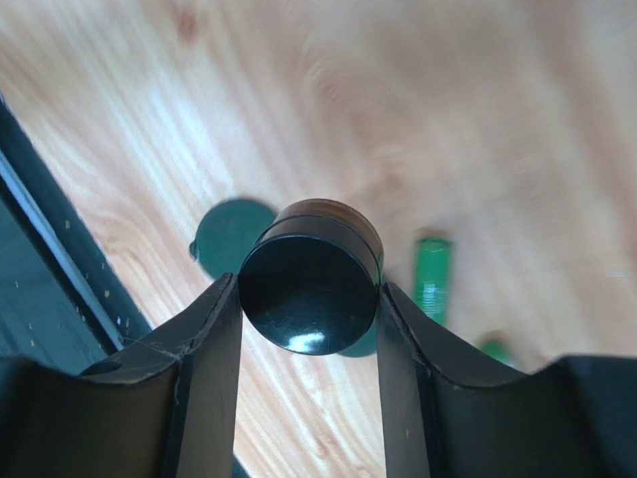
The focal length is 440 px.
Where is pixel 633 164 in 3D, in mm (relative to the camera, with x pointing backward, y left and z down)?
(-204, -149, -35)

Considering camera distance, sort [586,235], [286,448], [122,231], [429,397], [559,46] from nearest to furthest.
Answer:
[429,397], [559,46], [586,235], [122,231], [286,448]

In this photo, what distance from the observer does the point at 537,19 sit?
0.193 meters

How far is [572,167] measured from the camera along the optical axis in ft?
0.684

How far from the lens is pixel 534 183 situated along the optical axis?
213 millimetres

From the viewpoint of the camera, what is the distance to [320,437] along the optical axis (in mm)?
274

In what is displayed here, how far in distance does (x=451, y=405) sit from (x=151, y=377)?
0.145 ft

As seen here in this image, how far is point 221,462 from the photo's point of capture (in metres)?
0.102

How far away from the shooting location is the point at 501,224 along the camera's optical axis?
0.725 ft

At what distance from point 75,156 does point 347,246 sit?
19.2 cm

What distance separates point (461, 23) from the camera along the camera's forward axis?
0.649 ft

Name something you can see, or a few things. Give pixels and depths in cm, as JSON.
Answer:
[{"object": "tube", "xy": [433, 278], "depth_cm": 22.9}, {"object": "round jar", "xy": [312, 290], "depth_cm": 13.1}]

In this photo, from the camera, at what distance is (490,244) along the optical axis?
0.225 meters

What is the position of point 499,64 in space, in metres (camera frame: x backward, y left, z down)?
(-0.201, -0.084, -0.081)

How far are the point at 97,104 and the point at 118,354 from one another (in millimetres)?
196

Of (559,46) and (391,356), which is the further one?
(559,46)

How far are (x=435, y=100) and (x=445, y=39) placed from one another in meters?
0.027

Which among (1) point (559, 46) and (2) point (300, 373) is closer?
(1) point (559, 46)
